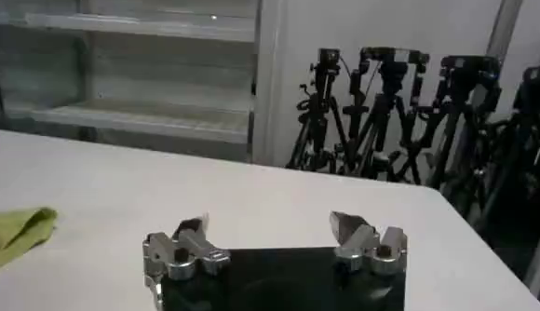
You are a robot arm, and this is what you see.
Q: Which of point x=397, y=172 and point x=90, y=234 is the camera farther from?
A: Point x=397, y=172
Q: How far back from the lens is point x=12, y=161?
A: Approximately 59.7 cm
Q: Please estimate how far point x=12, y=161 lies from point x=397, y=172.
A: Approximately 140.8 cm
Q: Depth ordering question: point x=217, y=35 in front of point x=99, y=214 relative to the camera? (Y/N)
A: N
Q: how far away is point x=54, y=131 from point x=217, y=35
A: Approximately 93.7 cm
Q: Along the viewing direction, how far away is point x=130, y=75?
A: Approximately 151.5 cm
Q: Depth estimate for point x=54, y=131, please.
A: Approximately 140.9 cm
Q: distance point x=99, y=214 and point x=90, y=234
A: Approximately 4.9 cm
